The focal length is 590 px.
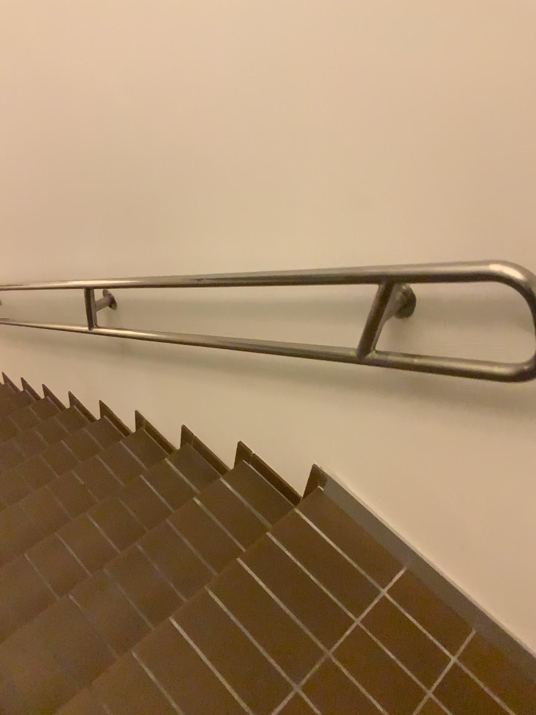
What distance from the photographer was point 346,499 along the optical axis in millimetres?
1568

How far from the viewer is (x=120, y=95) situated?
4.98 feet

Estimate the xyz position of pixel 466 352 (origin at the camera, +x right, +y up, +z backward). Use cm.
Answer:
(37, 0, -109)

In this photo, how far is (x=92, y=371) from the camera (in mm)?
2566

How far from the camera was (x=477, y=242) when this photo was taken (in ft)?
3.22

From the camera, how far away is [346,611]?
1391 mm

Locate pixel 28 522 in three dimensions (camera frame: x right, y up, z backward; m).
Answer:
(-0.81, -0.58, -2.00)

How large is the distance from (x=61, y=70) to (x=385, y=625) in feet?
5.57

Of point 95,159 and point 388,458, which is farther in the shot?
point 95,159

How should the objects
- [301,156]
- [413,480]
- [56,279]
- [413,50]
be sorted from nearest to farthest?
1. [413,50]
2. [301,156]
3. [413,480]
4. [56,279]

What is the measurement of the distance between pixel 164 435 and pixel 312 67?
1.54 m

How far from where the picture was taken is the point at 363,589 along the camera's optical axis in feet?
4.71

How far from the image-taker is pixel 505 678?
1.33 meters

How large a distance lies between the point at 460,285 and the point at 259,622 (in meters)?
0.88

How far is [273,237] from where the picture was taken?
135 cm

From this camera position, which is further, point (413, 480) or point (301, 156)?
point (413, 480)

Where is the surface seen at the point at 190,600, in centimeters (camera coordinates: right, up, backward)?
(-18, -58, -138)

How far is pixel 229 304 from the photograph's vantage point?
1.61 metres

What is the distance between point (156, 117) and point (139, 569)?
3.91 ft

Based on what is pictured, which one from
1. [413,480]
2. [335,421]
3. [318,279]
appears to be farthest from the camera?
[335,421]

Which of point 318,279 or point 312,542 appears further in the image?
point 312,542

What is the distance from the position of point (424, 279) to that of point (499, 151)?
239 millimetres

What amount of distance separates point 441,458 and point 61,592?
3.64 ft
